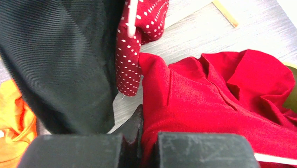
For this image, determine the depth of the spot at pixel [172, 30].
1) 28.1 centimetres 2) 52.1 centimetres
2

Which is farther out, the spot at pixel [257, 46] or the spot at pixel [288, 81]?
1) the spot at pixel [288, 81] 2) the spot at pixel [257, 46]
2

How much further from the lens than the spot at pixel [59, 141] is the spot at pixel [246, 75]?
1) 24.6 centimetres 2) 5.8 centimetres 3) 12.0 centimetres 4) 2.8 centimetres
1

